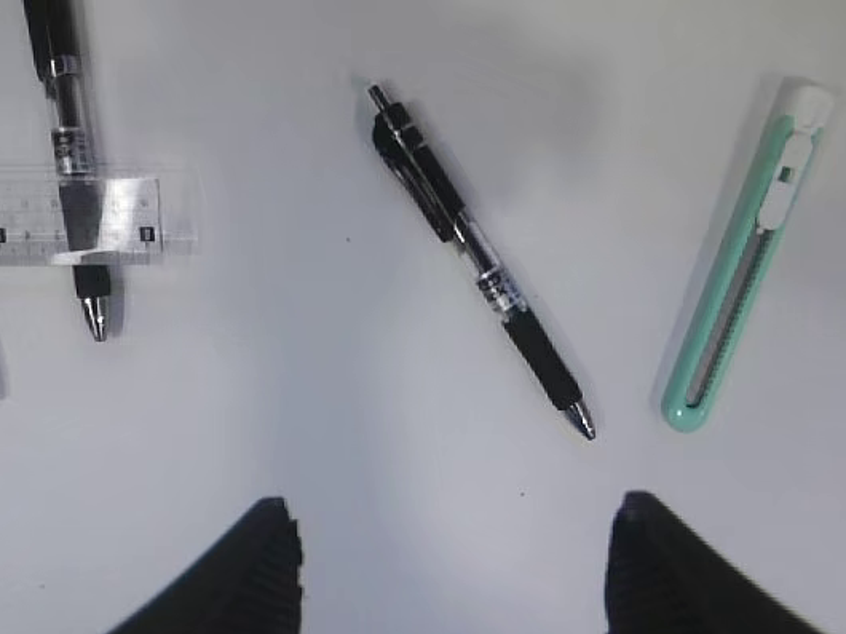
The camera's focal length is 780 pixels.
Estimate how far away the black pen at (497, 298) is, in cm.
28.1
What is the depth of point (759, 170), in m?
0.28
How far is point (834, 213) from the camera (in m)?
0.28
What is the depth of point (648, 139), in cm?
28.0
